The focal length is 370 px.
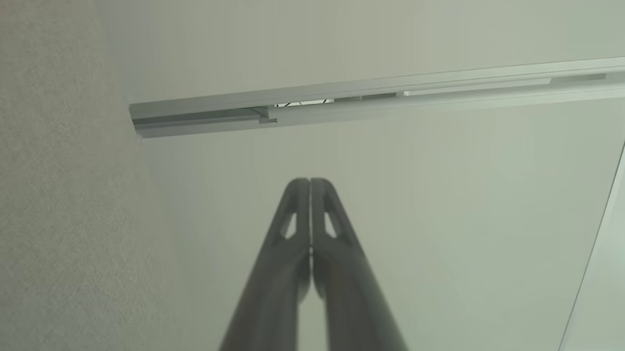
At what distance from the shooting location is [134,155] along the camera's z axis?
36.0 centimetres

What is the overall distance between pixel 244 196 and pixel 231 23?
0.34m

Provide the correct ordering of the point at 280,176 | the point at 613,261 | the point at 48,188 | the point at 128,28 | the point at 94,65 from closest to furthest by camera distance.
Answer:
the point at 48,188, the point at 94,65, the point at 128,28, the point at 280,176, the point at 613,261

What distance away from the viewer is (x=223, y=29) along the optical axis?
589 mm

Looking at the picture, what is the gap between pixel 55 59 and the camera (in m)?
0.24

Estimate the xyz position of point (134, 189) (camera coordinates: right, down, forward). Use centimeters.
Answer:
(-16.7, 1.3, 35.5)

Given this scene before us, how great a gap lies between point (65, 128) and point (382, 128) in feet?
1.80

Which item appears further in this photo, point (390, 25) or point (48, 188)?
point (390, 25)

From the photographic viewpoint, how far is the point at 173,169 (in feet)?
2.39

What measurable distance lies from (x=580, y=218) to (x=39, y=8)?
99.5 cm

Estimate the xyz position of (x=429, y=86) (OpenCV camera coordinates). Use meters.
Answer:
(0.207, -0.159, 0.658)

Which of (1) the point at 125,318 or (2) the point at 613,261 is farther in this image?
(2) the point at 613,261

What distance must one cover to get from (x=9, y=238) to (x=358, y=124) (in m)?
0.57

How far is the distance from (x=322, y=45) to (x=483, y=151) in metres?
0.38

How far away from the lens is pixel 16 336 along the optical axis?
0.20 m

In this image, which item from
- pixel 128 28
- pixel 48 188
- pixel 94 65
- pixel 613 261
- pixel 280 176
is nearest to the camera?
pixel 48 188

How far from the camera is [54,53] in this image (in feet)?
0.79

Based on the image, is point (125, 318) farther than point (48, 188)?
Yes

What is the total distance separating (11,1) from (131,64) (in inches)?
17.29

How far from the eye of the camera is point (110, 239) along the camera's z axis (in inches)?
11.90

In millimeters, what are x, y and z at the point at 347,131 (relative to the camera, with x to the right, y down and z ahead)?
(64, -82, 706)

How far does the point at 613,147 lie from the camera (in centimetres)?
74.3

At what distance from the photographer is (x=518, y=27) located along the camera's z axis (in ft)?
1.97
